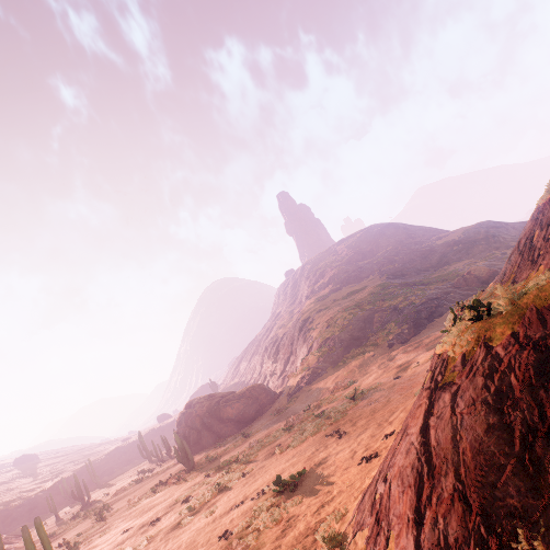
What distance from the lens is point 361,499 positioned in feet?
23.9

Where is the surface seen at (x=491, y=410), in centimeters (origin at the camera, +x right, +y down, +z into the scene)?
(324, 203, 492)

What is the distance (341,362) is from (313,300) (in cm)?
3062

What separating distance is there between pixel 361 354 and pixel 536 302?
28.9 meters

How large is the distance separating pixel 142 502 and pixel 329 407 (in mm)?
13771

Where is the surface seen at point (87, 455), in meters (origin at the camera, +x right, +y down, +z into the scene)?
(-42.33, 41.22, 79.43)

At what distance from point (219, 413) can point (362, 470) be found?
27.4 meters

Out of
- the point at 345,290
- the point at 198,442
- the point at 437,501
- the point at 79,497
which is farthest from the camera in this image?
the point at 345,290

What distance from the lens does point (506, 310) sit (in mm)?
5906

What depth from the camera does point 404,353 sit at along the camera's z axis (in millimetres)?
27194

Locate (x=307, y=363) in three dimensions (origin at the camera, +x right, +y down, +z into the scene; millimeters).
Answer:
(3637, 9696, 37301)

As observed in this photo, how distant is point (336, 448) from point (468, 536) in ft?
30.6

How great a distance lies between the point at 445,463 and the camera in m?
4.96

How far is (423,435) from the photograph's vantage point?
5.62m

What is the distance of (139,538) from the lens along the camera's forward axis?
49.1ft

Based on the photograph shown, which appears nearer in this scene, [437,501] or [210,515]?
[437,501]

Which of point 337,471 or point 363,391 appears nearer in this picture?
point 337,471

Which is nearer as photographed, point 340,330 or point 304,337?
point 340,330

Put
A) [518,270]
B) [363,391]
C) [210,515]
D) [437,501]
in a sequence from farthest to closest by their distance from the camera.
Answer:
[363,391] → [210,515] → [518,270] → [437,501]

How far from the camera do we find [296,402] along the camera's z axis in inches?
1227

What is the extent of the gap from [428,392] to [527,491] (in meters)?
2.57

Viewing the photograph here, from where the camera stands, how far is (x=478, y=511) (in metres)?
4.30

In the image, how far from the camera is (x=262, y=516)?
1008 centimetres
